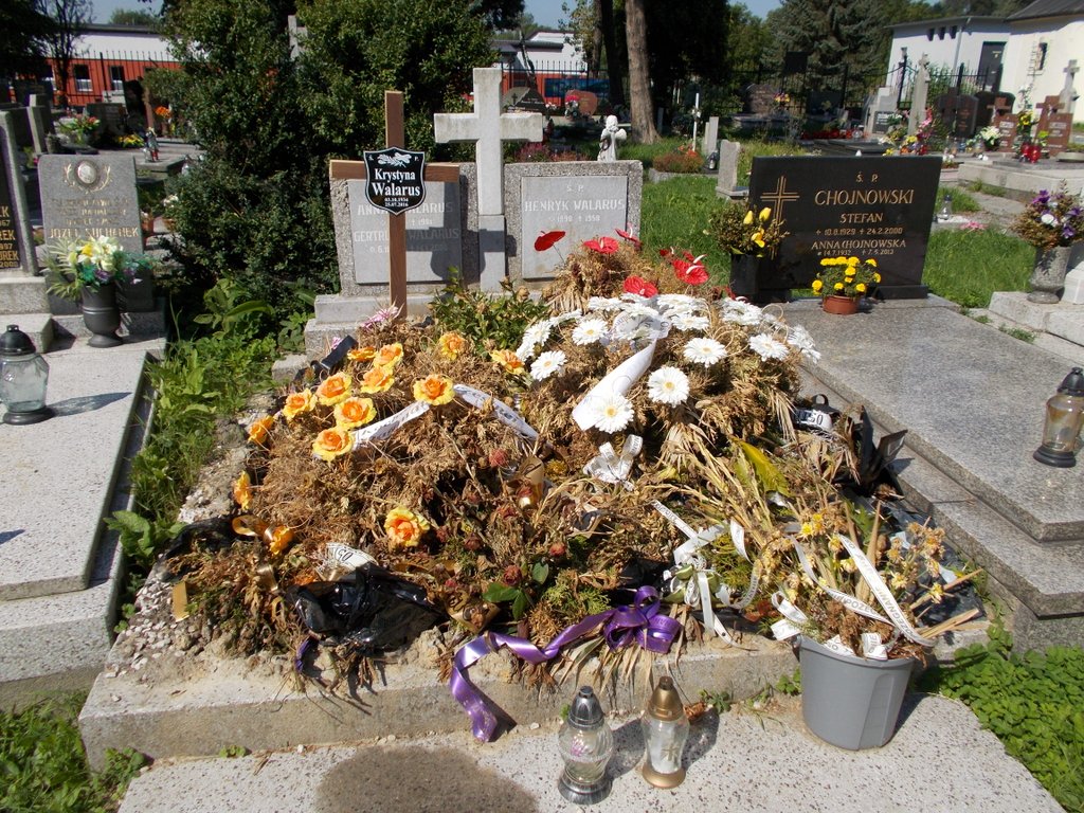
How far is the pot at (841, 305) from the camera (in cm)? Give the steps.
Edges: (821, 304), (859, 306)
True size ≈ 18.3 cm
Apparent size = √((859 - 821)² + (306 - 304)²) = 38 px
Focal length ≈ 810 px
Depth = focal length × true size / apparent size = 810 × 18.3 / 38 = 390.1 cm
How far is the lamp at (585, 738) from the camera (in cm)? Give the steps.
Edges: (586, 685), (585, 805)
True size ≈ 25.4 cm
Apparent size = √((586 - 585)² + (805 - 685)²) = 120 px
Depth = focal length × true size / apparent size = 810 × 25.4 / 120 = 171.4 cm
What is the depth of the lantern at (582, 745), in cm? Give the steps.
Edges: (586, 685), (584, 804)
True size ≈ 25.4 cm
Apparent size = √((586 - 584)² + (804 - 685)²) = 119 px
Depth = focal length × true size / apparent size = 810 × 25.4 / 119 = 172.9 cm
